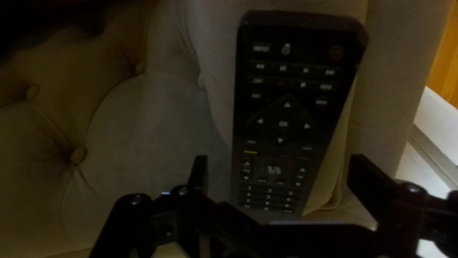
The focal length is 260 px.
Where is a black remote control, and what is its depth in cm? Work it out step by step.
Pixel: (286, 114)
Edge pixels: (233, 113), (338, 120)
Size in the image = √((338 - 233)² + (120 - 113)²) = 105 px
Real size ≈ 5.7 cm
Depth = focal length × real size / size in the image = 260 × 5.7 / 105 = 14.1 cm
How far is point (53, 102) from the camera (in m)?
0.33
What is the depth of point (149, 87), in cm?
28.4
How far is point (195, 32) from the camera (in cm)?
21.3
